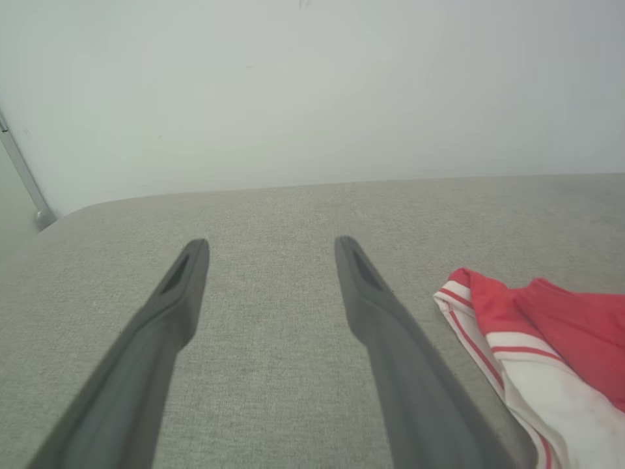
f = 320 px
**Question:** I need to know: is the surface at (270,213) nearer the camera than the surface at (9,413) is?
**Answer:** No

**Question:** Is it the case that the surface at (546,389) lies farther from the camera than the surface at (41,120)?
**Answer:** No

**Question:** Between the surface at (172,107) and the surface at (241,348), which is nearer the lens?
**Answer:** The surface at (241,348)

